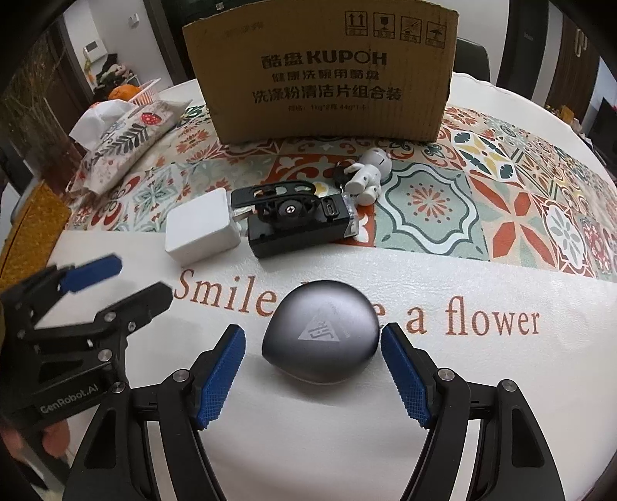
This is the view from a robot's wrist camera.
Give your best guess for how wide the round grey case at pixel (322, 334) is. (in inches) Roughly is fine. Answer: To fit around the round grey case at pixel (322, 334), the fingers should spread 2 inches.
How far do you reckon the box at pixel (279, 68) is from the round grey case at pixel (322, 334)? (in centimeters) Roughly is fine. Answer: The direct distance between the box at pixel (279, 68) and the round grey case at pixel (322, 334) works out to 20 centimeters.
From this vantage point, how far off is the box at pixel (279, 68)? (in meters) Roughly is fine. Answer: The box at pixel (279, 68) sits 0.15 meters from the camera.
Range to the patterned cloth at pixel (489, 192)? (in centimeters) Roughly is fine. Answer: Along the camera's viewing axis, the patterned cloth at pixel (489, 192) is 17 centimeters out.
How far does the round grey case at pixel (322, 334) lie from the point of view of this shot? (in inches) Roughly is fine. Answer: The camera is separated from the round grey case at pixel (322, 334) by 4 inches.
